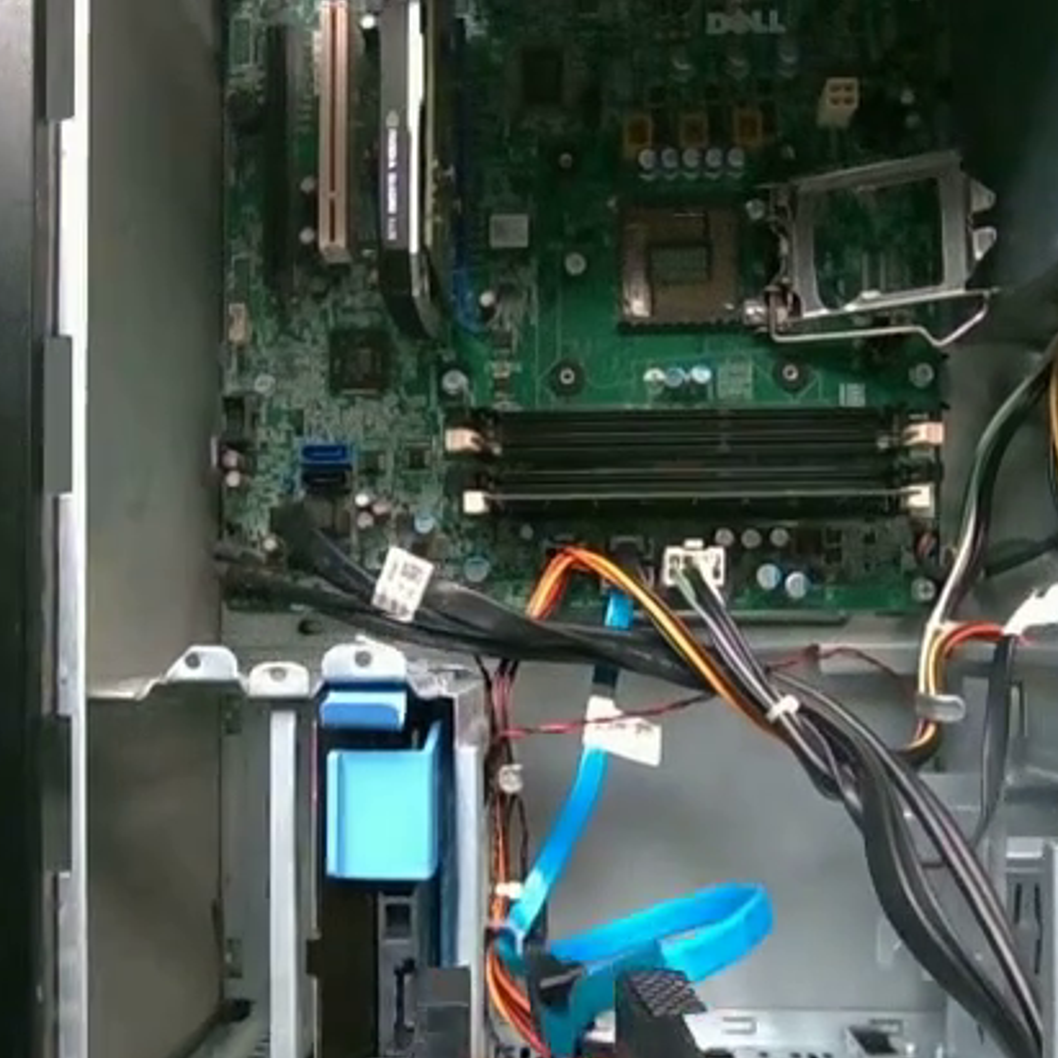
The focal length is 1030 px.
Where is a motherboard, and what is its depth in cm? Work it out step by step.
Position in the image: (601, 269)
Opposite edges: (228, 293), (974, 307)
Span in pixels = √((974 − 228)² + (307 − 293)²) = 746 px
Real span ≈ 24.7 cm
Distance from the camera = focal length × real span / span in pixels = 1030 × 24.7 / 746 = 34.1 cm
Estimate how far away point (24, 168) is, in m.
0.20
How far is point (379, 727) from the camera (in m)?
0.21
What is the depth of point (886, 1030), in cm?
35.2
